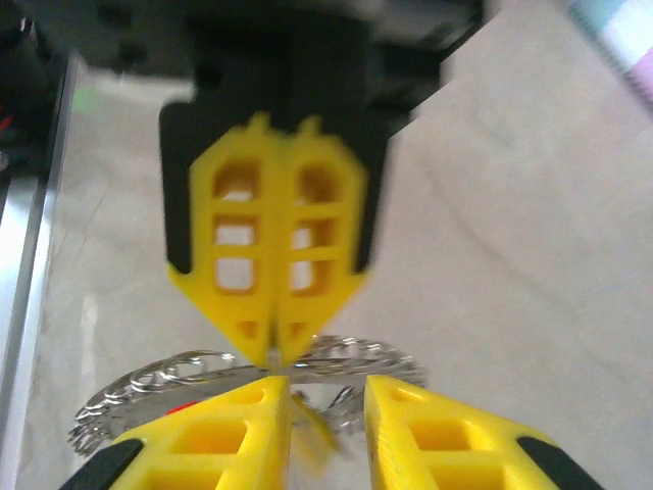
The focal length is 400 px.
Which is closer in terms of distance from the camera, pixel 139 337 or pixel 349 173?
pixel 349 173

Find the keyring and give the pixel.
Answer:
(367, 355)

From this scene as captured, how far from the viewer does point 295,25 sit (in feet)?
0.273

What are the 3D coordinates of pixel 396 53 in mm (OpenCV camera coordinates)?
(20, -51, 106)

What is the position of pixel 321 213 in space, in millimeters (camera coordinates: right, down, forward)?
(0, -8, 94)

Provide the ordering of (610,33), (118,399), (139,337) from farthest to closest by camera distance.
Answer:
(610,33), (139,337), (118,399)

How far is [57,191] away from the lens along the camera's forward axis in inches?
13.63

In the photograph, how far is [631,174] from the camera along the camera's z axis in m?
0.466

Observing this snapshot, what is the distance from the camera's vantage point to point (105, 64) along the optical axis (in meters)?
0.093

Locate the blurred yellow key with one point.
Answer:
(311, 424)

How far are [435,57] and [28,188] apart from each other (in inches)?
14.49

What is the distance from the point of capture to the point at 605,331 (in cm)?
35.4

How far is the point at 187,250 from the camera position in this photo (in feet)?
0.296

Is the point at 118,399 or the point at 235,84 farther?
the point at 118,399

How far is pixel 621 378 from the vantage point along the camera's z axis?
334 mm

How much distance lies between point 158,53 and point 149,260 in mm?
266

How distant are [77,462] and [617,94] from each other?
72.1cm

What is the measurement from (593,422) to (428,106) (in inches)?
13.97

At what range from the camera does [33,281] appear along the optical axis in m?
0.304
